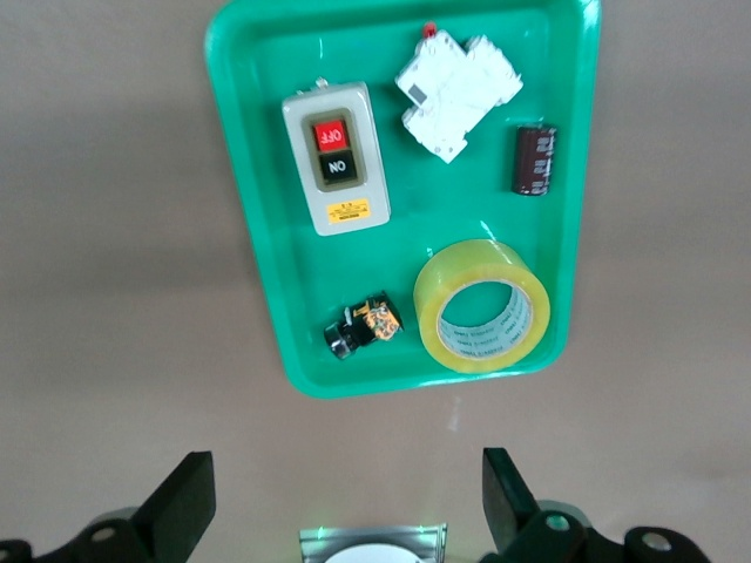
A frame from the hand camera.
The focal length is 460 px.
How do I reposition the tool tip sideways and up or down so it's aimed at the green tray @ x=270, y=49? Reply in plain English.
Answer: Shift 66 millimetres to the left and 214 millimetres up.
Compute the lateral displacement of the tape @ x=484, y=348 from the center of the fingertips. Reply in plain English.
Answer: 105 millimetres to the right to line up with the tape.
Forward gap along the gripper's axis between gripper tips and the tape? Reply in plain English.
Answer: Something like 250 millimetres.
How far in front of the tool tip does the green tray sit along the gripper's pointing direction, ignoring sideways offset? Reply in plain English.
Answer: It's 172 millimetres.
